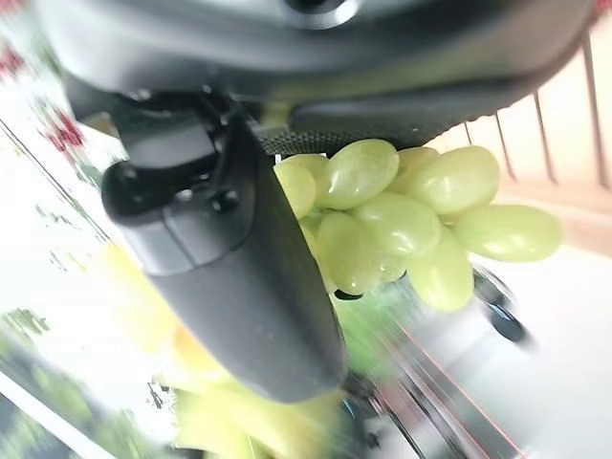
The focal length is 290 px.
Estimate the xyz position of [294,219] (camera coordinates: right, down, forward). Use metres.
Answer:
(-0.003, -0.004, 0.068)

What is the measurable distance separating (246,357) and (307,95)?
60 millimetres

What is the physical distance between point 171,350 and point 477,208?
0.409ft

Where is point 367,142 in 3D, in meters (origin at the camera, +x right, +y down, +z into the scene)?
(0.020, -0.031, 0.094)

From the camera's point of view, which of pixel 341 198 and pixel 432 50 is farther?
pixel 341 198

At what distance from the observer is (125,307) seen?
0.102 metres

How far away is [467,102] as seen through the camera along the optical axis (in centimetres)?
6.4

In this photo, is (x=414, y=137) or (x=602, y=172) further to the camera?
(x=602, y=172)

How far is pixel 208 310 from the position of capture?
62mm

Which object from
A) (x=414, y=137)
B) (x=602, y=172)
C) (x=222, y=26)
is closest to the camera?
(x=222, y=26)

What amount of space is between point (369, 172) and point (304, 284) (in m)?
0.047

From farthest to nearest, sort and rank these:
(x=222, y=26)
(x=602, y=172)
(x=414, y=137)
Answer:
1. (x=602, y=172)
2. (x=414, y=137)
3. (x=222, y=26)

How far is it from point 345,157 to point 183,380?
0.342 feet

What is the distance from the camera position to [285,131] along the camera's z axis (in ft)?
0.257

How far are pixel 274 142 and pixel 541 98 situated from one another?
17.86 inches

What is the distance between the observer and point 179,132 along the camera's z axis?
0.052 metres

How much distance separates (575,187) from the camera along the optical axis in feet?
1.314

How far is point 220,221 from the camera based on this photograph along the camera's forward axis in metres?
0.052

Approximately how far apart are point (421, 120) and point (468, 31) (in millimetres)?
28

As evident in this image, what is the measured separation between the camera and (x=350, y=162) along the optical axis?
0.096 m

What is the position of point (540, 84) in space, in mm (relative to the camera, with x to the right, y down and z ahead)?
(55, -36, 67)

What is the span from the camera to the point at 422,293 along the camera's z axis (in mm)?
114
